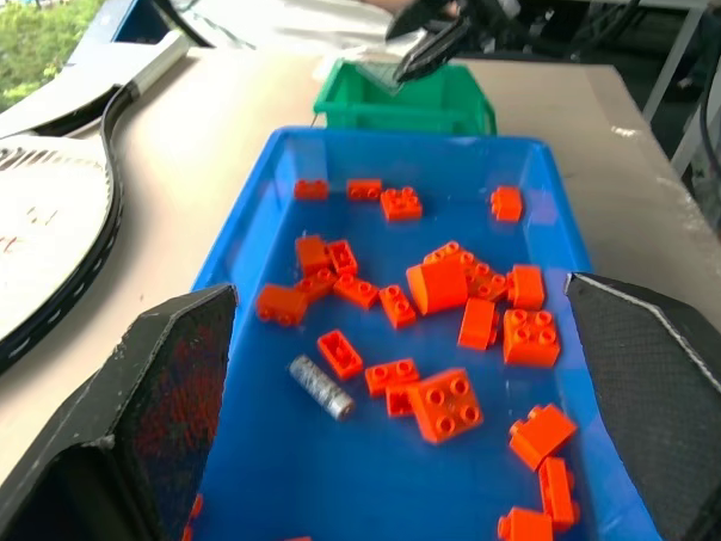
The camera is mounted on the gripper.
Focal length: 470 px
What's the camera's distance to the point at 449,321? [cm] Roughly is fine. About 30 cm.
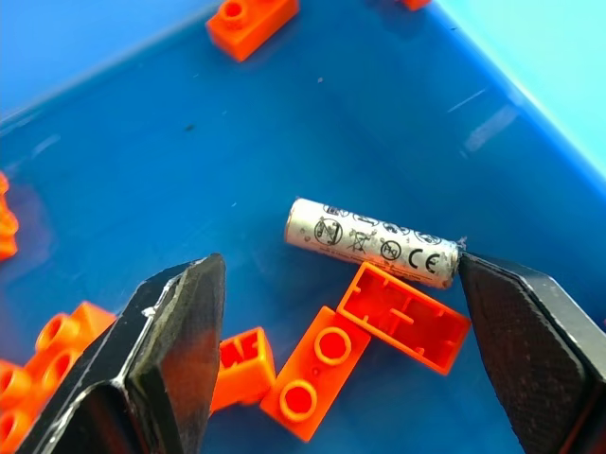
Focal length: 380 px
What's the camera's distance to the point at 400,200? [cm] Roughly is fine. About 12 cm.
